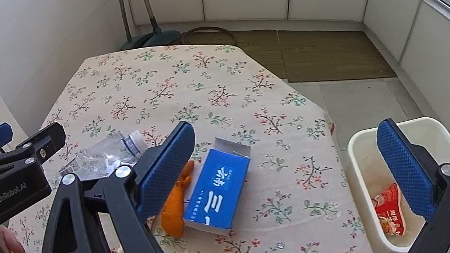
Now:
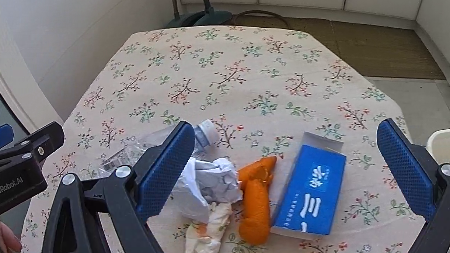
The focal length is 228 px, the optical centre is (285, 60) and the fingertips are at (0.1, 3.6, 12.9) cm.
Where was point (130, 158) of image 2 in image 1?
[81, 168]
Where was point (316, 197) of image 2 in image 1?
[219, 195]
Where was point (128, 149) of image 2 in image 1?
[80, 160]
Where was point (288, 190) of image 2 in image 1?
[195, 188]
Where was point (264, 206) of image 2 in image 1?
[177, 202]
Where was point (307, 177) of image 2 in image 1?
[211, 177]
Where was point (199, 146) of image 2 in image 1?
[131, 154]
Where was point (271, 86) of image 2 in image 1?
[195, 99]
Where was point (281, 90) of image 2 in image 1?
[203, 102]
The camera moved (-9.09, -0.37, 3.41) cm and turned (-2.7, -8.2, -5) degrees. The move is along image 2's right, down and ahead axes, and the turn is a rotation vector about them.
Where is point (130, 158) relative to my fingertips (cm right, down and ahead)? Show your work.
Match in image 1: (81, 168)
Lens distortion: too large to triangulate
Depth ≈ 22.5 cm
Right of the camera ≈ -20.3 cm
Down from the camera ≈ 12.8 cm
Offset = (right, down, depth) - fingertips = (-20.3, 12.8, 22.5) - (0.1, 3.6, 12.9) = (-20.4, 9.2, 9.6) cm
If I closed now, would that point be between the fingertips? no
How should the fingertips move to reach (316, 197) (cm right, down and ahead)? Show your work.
Match in image 1: (219, 195)
Lens distortion: too large to triangulate
Depth ≈ 20.8 cm
Right of the camera ≈ 3.3 cm
Down from the camera ≈ 14.5 cm
Offset = (right, down, depth) - fingertips = (3.3, 14.5, 20.8) - (0.1, 3.6, 12.9) = (3.2, 10.9, 7.9) cm
If I closed now, would that point be between the fingertips? no
